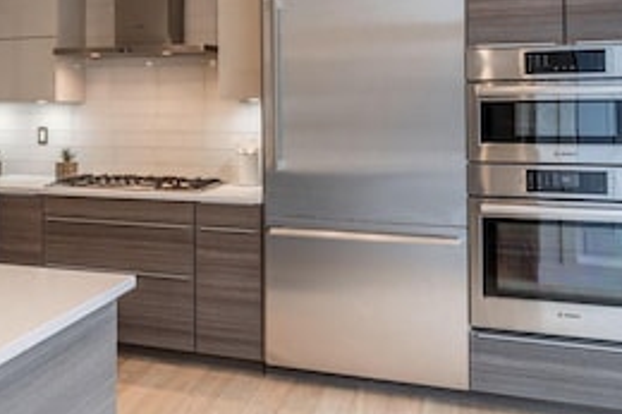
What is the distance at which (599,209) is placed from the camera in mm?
3430

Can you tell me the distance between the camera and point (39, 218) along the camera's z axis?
3.87m

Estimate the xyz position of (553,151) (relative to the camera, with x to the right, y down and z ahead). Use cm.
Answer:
(101, -26, 343)

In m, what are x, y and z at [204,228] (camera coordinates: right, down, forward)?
(-0.56, 0.11, 3.74)

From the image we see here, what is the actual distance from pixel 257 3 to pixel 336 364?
6.14 ft

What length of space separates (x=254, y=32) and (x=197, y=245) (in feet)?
3.86

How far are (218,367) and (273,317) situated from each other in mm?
446

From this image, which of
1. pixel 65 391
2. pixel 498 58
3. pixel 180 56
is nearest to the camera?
pixel 65 391

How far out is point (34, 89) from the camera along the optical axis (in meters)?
4.06

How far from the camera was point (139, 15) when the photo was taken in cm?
396

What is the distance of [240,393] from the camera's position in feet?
11.7

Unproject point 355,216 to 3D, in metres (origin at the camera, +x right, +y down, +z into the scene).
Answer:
(0.18, 0.03, 3.57)

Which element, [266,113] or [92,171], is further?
[92,171]

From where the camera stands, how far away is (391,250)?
3565 mm

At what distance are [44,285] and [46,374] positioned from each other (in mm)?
266

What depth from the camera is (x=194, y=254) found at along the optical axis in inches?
148

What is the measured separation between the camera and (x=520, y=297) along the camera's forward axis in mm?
3539

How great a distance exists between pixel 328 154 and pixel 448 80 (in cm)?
63

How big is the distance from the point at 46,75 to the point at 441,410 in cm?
272

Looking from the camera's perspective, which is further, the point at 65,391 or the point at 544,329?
the point at 544,329

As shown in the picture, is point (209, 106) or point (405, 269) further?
point (209, 106)

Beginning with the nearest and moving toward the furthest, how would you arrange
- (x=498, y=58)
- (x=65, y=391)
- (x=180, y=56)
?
(x=65, y=391) < (x=498, y=58) < (x=180, y=56)

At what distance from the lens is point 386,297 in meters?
3.61
